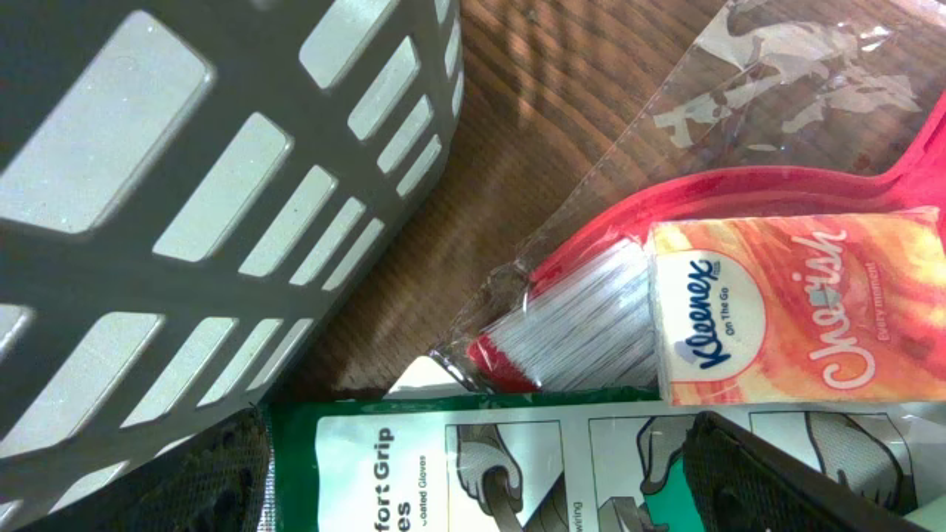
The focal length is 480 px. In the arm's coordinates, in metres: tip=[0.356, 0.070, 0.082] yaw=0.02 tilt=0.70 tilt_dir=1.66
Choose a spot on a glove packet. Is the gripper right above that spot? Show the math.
Glove packet: at (399, 461)
Where the gripper would land: (485, 415)
Error right in the image ~ -0.030 m
Error up in the image ~ -0.015 m
Image right, in the arm's axes = (cos(yaw), sin(yaw)) = (cos(0.02), sin(0.02)) = (1.000, 0.020)
Image up, in the arm's axes = (-sin(yaw), cos(yaw)) = (-0.020, 1.000)
Move = error right * image right + error up * image up = -0.030 * (1.000, 0.020) + (-0.015) * (-0.020, 1.000) = (-0.030, -0.016) m
Target = tip + move = (0.356, 0.070) + (-0.030, -0.016) = (0.326, 0.054) m
Distance to move = sqrt((-0.030)**2 + (-0.016)**2) = 0.034 m
Lined up (within 0.02 m)? 0.034 >= 0.02, so no
